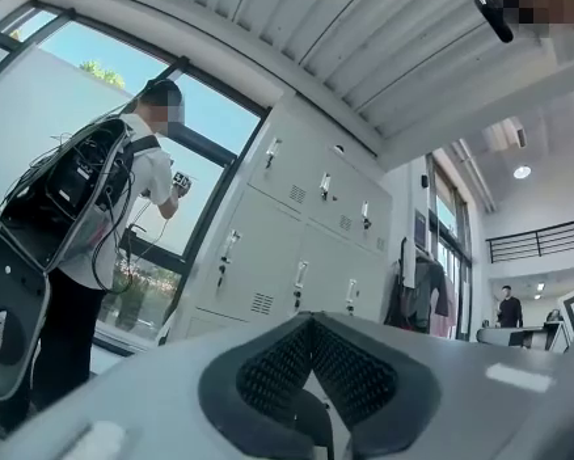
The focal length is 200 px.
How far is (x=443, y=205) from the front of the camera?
370.7 centimetres

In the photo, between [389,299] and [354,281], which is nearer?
[354,281]

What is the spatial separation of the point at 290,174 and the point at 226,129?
106.1 centimetres

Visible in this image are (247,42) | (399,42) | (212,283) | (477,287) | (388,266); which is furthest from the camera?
(477,287)

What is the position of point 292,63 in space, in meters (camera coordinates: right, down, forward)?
(0.019, -1.476, 1.422)

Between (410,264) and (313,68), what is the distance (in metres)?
1.95

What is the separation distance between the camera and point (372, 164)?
6.238 feet

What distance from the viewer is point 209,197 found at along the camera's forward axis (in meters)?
1.33

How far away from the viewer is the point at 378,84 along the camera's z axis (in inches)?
53.98

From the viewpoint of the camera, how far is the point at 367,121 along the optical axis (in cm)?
178.3

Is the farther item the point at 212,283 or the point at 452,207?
the point at 452,207

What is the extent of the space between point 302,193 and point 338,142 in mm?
1183

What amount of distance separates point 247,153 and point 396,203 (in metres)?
1.66

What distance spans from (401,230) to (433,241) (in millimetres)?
1727

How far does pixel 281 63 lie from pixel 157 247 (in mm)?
1694

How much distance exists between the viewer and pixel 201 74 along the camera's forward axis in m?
1.41

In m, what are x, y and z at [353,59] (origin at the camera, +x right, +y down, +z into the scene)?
(0.520, -1.415, 1.246)

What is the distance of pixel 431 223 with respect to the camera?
3.05m

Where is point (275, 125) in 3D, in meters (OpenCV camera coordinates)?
(-0.055, -0.456, 0.796)

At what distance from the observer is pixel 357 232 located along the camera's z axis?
3.083 feet

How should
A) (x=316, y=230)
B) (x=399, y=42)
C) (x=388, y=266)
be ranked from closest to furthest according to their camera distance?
(x=316, y=230) → (x=399, y=42) → (x=388, y=266)

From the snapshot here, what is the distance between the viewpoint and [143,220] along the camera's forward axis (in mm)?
1113

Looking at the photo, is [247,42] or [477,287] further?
[477,287]
